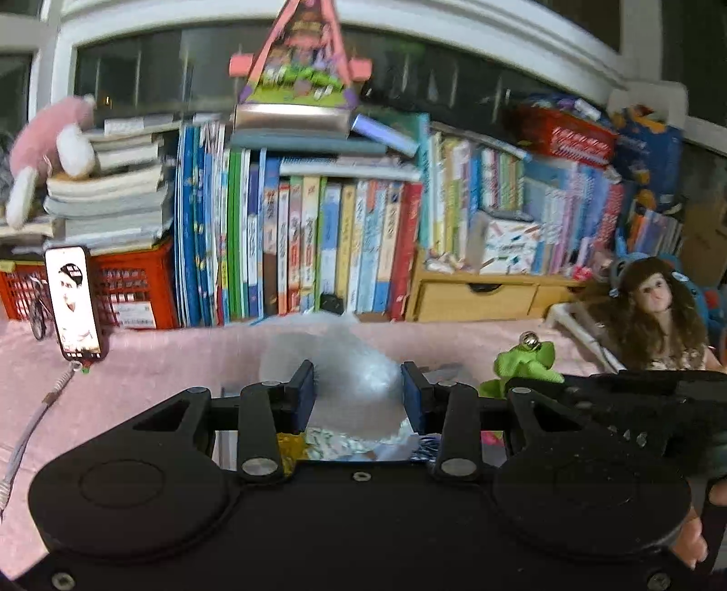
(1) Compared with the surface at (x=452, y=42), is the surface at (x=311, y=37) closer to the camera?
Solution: yes
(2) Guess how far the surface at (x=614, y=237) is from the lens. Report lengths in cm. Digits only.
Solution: 58.7
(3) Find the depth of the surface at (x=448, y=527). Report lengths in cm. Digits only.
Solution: 4.4
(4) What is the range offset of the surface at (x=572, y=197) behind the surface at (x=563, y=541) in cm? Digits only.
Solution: 50.2
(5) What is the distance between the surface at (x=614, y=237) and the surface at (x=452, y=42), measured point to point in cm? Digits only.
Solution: 53.1
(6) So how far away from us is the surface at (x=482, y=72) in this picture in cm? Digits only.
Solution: 63.4
